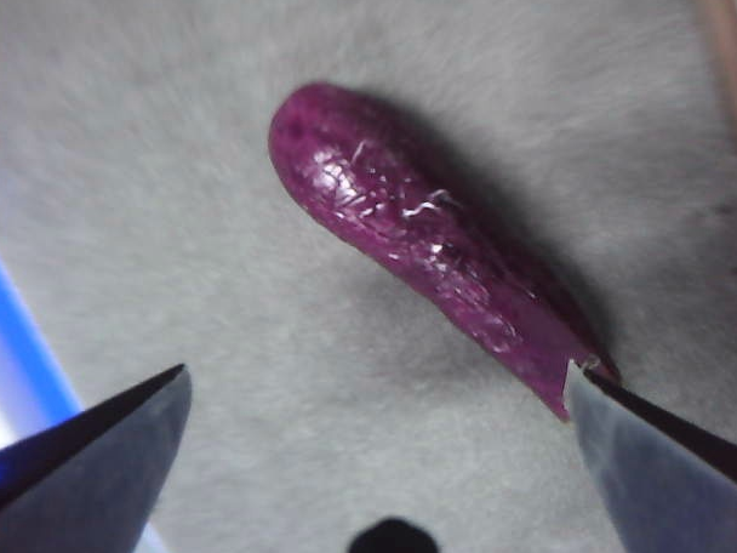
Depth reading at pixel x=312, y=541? 23.0 centimetres or so.
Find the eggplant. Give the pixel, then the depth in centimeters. x=438, y=245, 16.1 centimetres
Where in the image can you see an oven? I can't tell, because I don't see any oven.
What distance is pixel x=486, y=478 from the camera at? Roughly 22.3 centimetres from the viewpoint.
